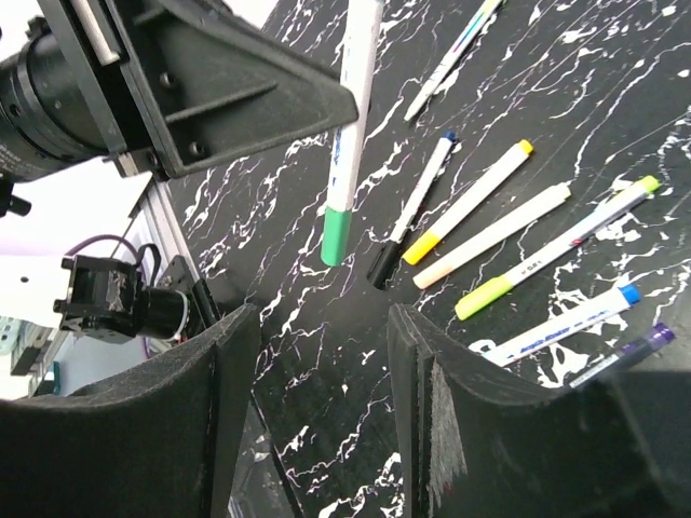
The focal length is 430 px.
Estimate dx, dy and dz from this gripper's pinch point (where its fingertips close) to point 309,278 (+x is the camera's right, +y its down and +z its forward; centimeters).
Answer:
(-2.8, -0.1, 26.8)

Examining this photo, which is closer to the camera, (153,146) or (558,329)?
(153,146)

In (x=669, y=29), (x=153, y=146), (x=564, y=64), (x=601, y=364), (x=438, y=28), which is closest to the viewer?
(x=153, y=146)

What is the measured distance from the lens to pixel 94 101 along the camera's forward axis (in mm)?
169

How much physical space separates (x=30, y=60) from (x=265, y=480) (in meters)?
0.357

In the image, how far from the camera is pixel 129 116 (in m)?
0.177

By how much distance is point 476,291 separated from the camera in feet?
0.956

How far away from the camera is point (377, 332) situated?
0.348 metres

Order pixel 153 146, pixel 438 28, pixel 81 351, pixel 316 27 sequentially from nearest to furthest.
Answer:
pixel 153 146 → pixel 438 28 → pixel 316 27 → pixel 81 351

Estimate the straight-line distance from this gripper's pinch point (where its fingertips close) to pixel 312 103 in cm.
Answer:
8.6

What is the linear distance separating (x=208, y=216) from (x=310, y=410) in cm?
32.6

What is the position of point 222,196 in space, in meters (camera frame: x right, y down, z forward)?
(-0.165, -0.089, 0.568)

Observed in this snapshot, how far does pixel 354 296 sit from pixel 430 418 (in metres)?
0.290

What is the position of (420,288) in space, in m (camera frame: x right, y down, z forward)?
(0.058, 0.020, 0.331)

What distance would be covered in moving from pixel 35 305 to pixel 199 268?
0.625ft

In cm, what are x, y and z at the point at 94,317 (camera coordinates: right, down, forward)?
(-25.7, 5.6, 43.1)

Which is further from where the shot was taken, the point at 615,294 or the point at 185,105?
the point at 615,294

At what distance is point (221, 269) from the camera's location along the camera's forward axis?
525 millimetres

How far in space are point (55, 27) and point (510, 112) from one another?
286 mm

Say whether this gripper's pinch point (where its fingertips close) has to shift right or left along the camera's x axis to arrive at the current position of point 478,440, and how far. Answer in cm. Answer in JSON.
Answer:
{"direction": "right", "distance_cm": 2.6}

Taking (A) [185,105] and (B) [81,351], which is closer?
(A) [185,105]

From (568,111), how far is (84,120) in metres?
0.293

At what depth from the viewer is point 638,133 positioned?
0.259 meters

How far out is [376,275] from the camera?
353 mm

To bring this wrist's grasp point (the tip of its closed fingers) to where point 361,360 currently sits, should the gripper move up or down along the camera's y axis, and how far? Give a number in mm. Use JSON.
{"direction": "down", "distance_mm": 64}

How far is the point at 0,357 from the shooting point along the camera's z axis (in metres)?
0.951

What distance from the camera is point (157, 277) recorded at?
0.628m
